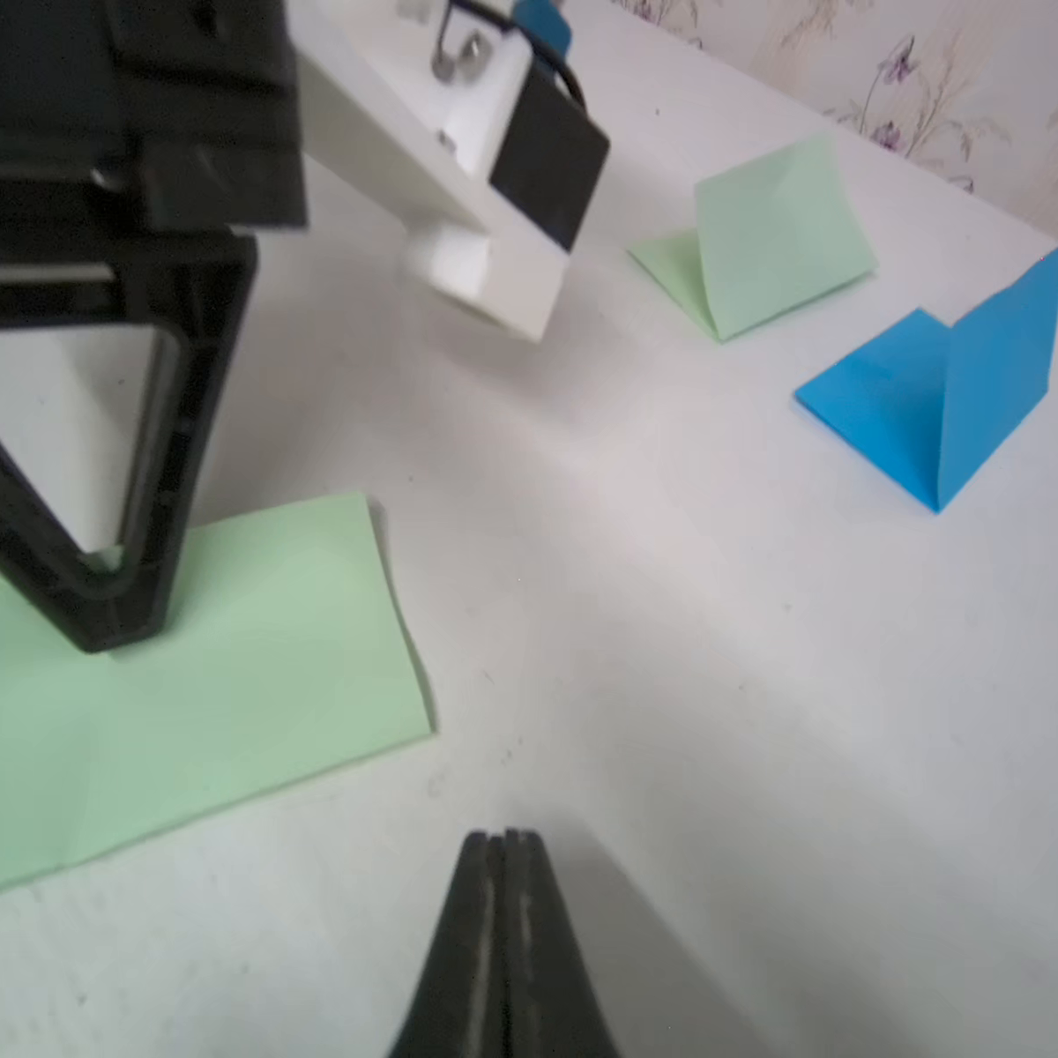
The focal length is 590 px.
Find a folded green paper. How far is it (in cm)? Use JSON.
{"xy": [766, 247], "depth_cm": 24.7}
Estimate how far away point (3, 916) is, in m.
0.10
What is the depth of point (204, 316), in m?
0.09
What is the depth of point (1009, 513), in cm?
20.2
